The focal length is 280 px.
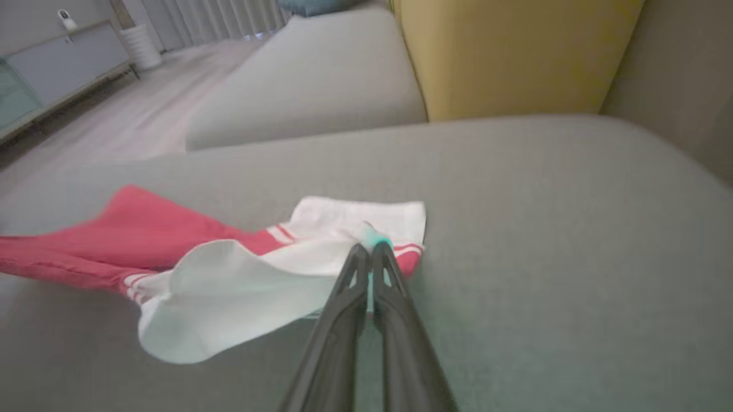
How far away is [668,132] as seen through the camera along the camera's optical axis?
0.403 meters

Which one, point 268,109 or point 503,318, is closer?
point 503,318

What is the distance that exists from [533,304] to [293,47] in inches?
40.50

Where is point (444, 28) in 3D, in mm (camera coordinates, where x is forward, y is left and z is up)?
(456, -127, 329)

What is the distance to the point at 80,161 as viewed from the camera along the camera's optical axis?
143.5 cm

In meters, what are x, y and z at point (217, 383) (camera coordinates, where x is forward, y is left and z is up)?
(0.198, 0.107, -0.111)

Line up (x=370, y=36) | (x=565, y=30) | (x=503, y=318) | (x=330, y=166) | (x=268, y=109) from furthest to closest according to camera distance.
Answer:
1. (x=370, y=36)
2. (x=268, y=109)
3. (x=565, y=30)
4. (x=330, y=166)
5. (x=503, y=318)

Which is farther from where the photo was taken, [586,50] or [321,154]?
[586,50]

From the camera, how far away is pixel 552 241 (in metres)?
0.239

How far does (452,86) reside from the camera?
50.3cm

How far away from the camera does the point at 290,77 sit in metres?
0.690

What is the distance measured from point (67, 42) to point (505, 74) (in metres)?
3.021

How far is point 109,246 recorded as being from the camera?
0.823ft

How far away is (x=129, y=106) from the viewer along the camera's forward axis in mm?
1986

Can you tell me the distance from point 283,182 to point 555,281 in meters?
0.294

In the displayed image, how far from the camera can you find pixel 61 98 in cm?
187.8

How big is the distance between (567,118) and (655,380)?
375 millimetres

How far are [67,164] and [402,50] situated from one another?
182.6 cm

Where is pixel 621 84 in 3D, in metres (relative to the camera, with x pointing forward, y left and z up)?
(0.469, -0.441, 0.251)

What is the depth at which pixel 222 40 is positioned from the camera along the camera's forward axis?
10.833 feet

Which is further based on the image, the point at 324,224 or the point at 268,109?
the point at 268,109

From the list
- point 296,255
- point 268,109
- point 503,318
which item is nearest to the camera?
point 296,255

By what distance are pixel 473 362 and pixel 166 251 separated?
0.265 metres
